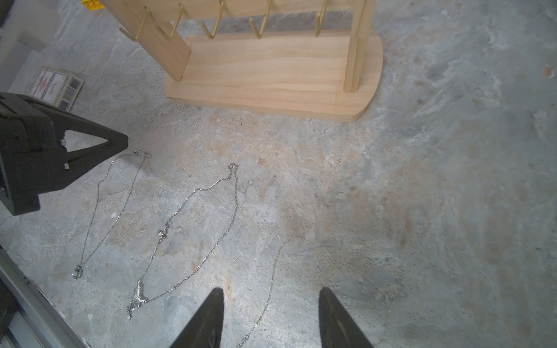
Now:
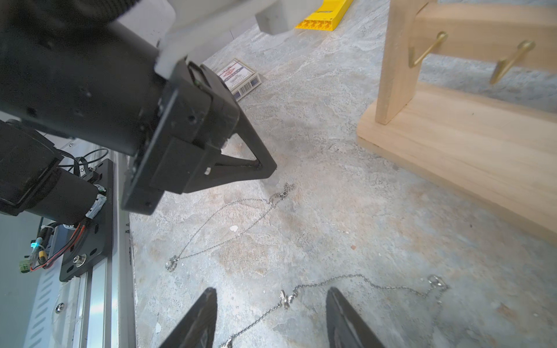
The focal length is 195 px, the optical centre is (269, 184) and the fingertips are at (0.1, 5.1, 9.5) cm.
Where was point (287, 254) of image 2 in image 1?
[155, 206]
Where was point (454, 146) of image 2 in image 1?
[218, 77]
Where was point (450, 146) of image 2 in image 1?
[217, 78]
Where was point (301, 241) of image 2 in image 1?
[160, 192]
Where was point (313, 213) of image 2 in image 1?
[161, 169]
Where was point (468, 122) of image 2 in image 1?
[222, 56]
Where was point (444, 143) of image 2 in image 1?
[214, 78]
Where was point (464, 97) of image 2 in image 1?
[218, 38]
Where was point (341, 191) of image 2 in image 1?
[173, 143]
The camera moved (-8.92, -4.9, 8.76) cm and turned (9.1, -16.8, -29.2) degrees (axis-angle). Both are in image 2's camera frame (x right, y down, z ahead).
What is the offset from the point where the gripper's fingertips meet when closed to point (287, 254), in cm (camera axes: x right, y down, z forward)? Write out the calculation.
Same point in image 1: (155, 206)
Lens distortion: small
Corrected for the turn = (155, 206) rotated by (-9.1, 16.8, 29.2) degrees = (216, 193)
Shift in x = 216 − 287 = -71 px
Pixels from centre = 216 − 269 = -53 px
Depth = (focal length × move right − pixels from centre × move ahead) / shift = (195 × (-8.92) − (-53) × 8.76) / (-71) = (-1739.4 − (-464.28)) / (-71) = -1275.12 / (-71) = 18.0 cm
Right of the camera ≈ 1.6 cm
Down from the camera ≈ 6.0 cm
From the fingertips = (right, down, depth) − fingertips = (1.6, 6.0, 18.0) − (0.1, 5.1, 9.5) = (1.5, 0.9, 8.5) cm
Would the fingertips close on that exact spot? no
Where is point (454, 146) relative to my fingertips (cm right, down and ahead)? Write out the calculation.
Same point in image 1: (218, 77)
Lens distortion: small
Corrected for the turn = (218, 77) rotated by (-9.1, 16.8, 29.2) degrees = (322, 116)
Shift in x = 322 − 454 = -132 px
Pixels from centre = 322 − 269 = 53 px
Depth = (focal length × move right − pixels from centre × move ahead) / shift = (195 × (-8.92) − 53 × 8.76) / (-132) = (-1739.4 − 464.28) / (-132) = -2203.68 / (-132) = 16.7 cm
Right of the camera ≈ 15.8 cm
Down from the camera ≈ -3.0 cm
From the fingertips = (right, down, depth) − fingertips = (15.8, -3.0, 16.7) − (0.1, 5.1, 9.5) = (15.7, -8.1, 7.2) cm
Would the fingertips close on that exact spot? no
